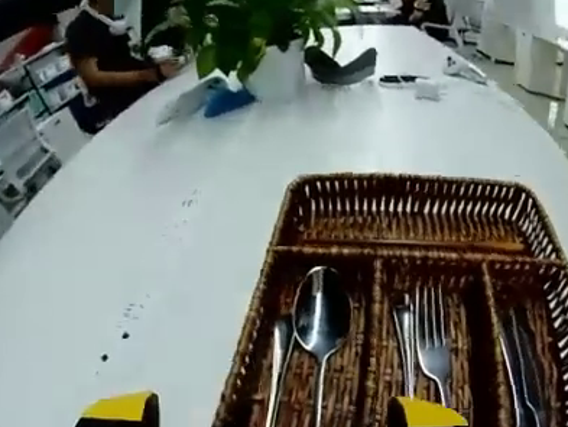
> The surface at (46,275): how much farther than the surface at (510,229)?
0.107 meters.
> From the camera, how far is the surface at (46,365)?
0.240 meters.
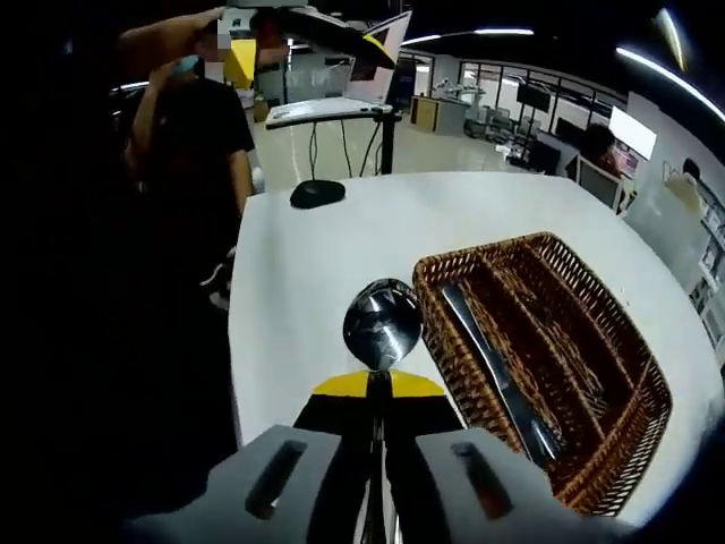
> The surface at (416,188): how much farther than the surface at (242,425)?
0.319 meters.
> From the camera, how far is the surface at (344,366)?
0.202 meters.
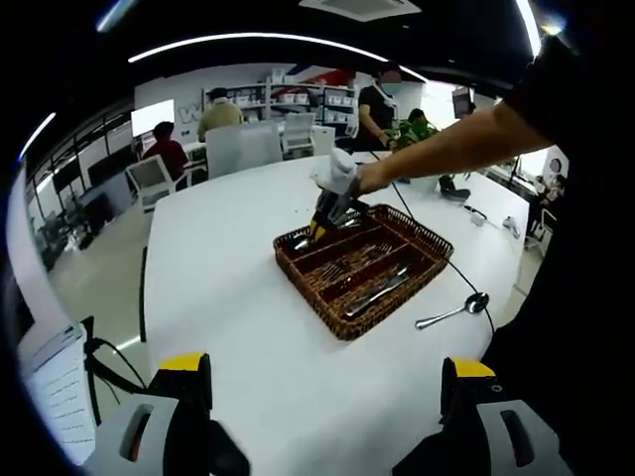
> The surface at (207,263): how much farther than the surface at (337,297)?
0.058 meters.
> From the camera, how far is the surface at (325,434)?
0.201 meters.
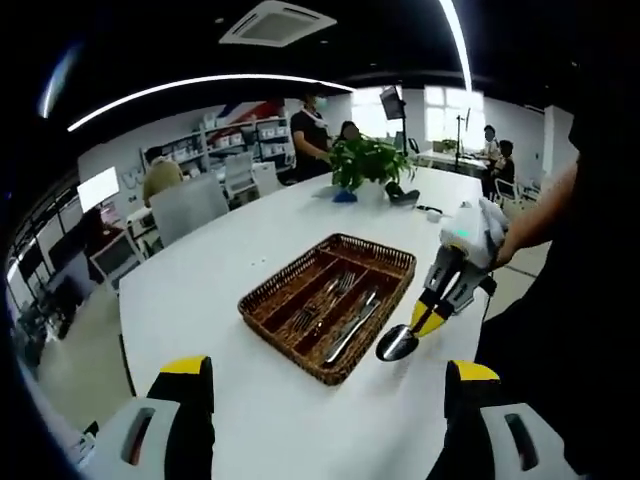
> The surface at (393,95): how much farther than the surface at (469,269)?
1.300 meters.
> From the camera, how far is the surface at (338,408)?
0.261 meters.
